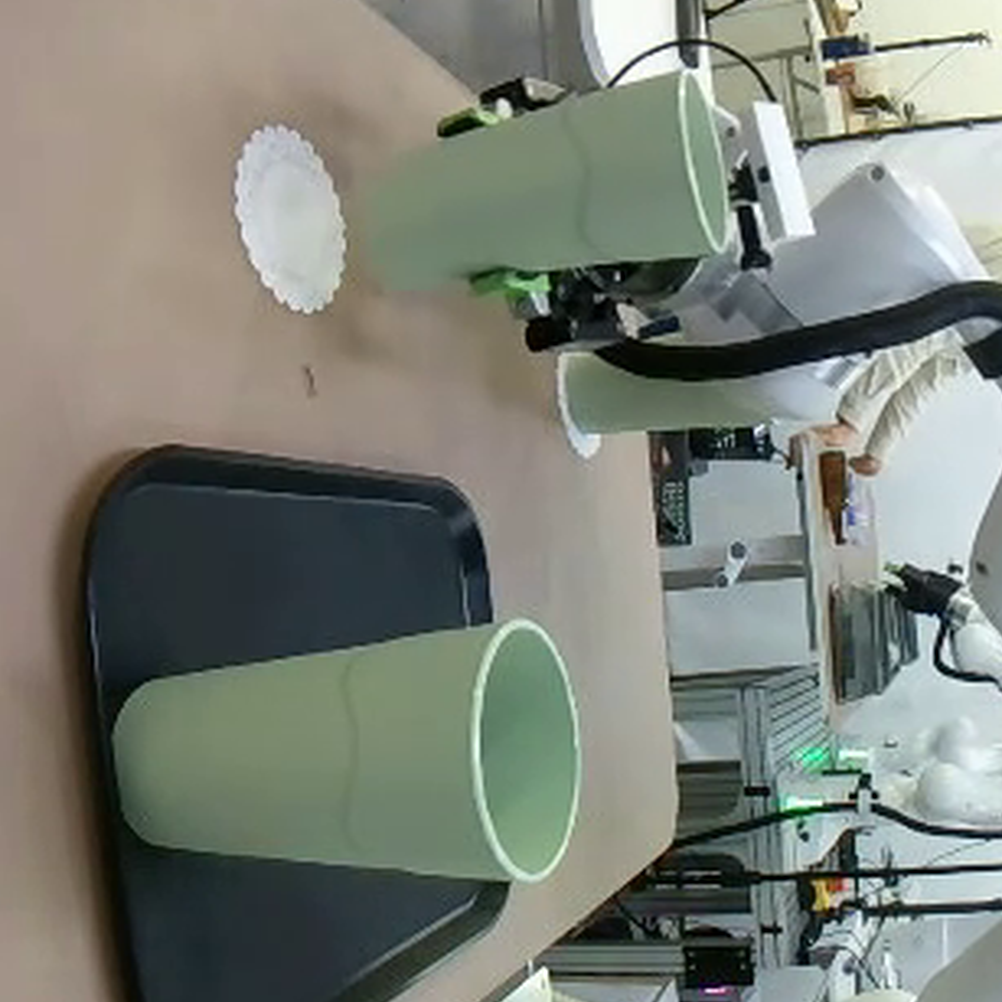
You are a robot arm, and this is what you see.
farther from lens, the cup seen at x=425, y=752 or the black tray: the black tray
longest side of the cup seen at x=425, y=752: 16.8cm
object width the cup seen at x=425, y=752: 7.0cm
